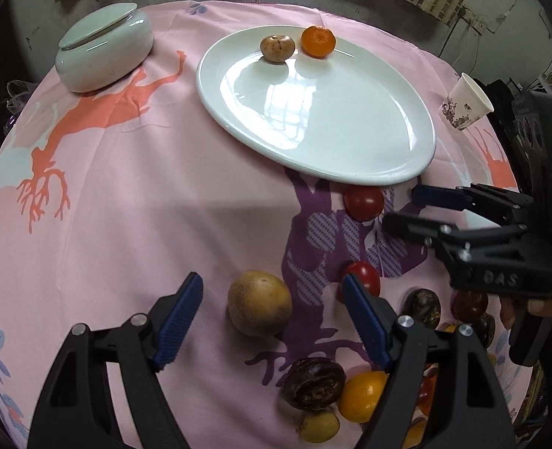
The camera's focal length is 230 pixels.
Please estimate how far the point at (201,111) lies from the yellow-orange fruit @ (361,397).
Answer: 25.4 cm.
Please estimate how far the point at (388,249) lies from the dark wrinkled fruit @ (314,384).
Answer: 11.9 cm.
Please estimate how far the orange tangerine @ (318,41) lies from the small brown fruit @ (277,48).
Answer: 6.4 cm.
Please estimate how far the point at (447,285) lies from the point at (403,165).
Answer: 12.7 cm.
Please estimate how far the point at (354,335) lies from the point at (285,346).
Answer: 5.2 cm.
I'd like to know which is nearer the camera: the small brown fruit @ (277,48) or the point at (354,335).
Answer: The point at (354,335).
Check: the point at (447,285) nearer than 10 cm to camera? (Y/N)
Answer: N.
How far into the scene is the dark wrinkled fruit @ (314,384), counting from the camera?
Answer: 11.5 cm.
